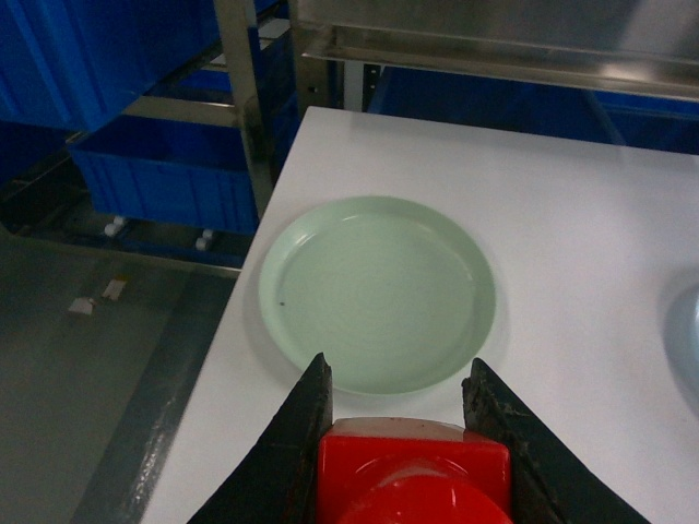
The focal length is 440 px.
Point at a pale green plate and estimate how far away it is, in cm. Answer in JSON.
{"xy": [377, 294], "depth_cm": 34.6}
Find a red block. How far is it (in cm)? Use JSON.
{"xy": [414, 481], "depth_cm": 6.4}
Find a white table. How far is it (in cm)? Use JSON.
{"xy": [569, 240], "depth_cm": 39.1}
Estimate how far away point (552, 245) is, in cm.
38.7
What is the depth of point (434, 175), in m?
0.434
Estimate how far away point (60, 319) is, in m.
1.141
